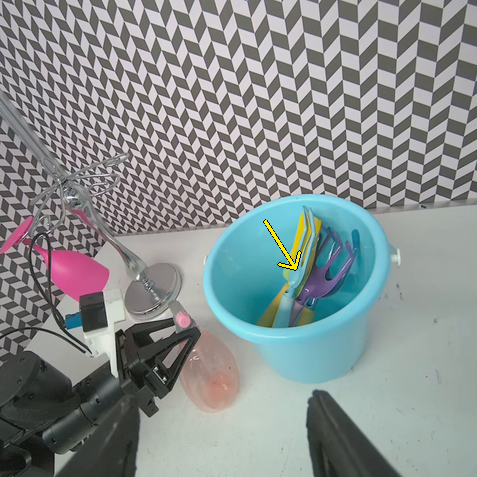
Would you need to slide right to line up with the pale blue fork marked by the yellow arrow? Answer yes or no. yes
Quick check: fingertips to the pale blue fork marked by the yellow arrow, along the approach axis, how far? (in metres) approx. 0.274 meters
